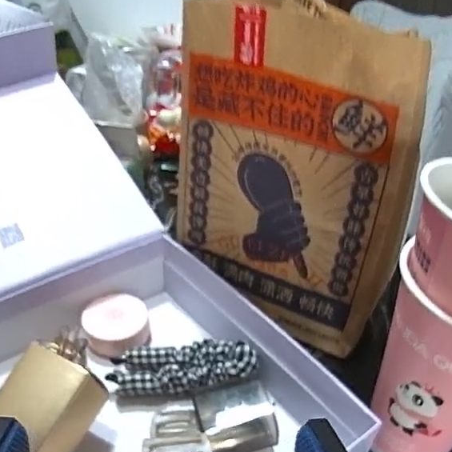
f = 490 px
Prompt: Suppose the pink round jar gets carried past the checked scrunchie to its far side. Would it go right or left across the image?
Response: right

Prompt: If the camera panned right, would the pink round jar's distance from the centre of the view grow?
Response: yes

